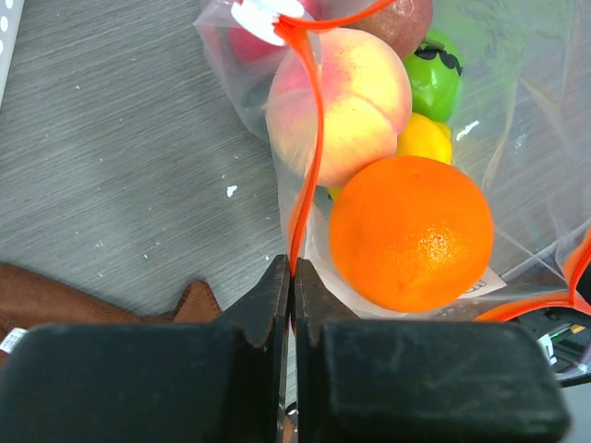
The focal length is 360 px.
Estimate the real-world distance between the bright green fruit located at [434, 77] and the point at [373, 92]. Just about 9.5 centimetres.
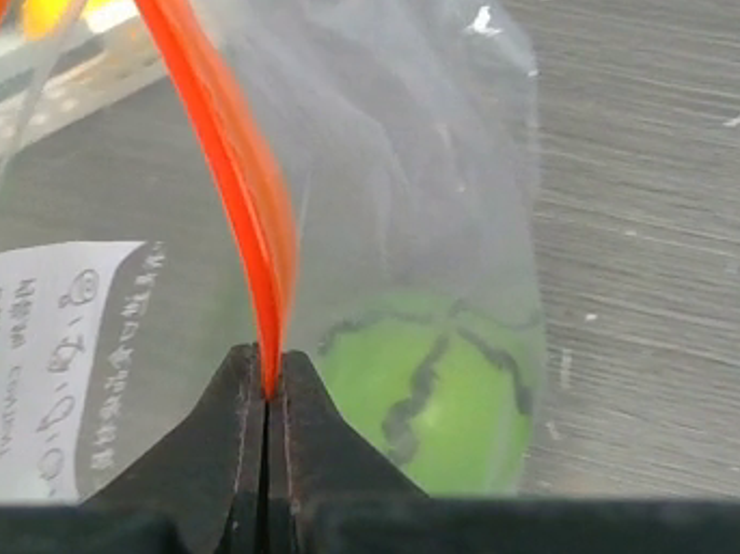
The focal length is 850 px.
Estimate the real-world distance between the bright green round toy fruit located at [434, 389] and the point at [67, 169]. Just about 20.1 centimetres.
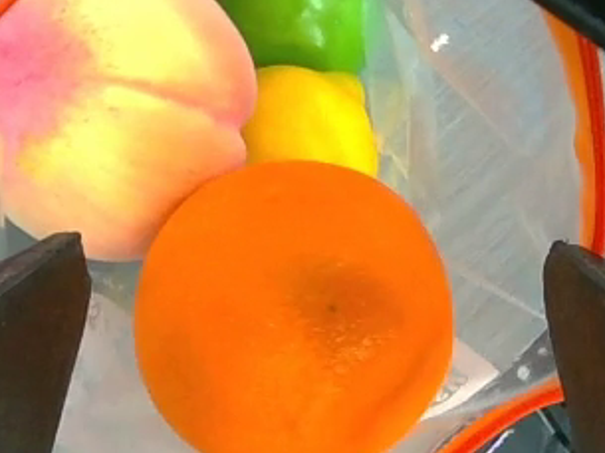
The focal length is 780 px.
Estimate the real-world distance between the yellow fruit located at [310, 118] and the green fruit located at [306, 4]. Just about 4.6 centimetres.
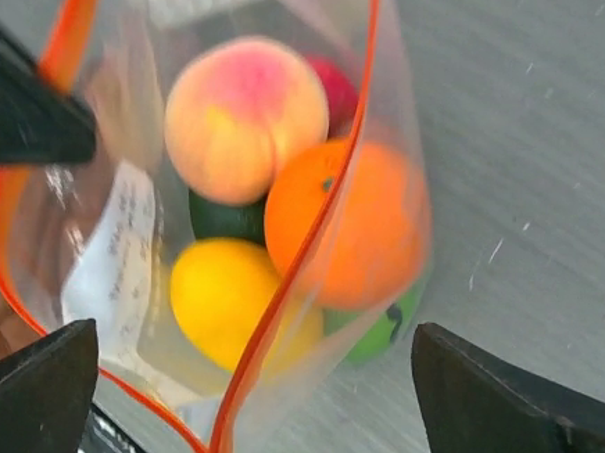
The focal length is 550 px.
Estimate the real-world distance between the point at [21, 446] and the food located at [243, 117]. Just about 17.9 centimetres.
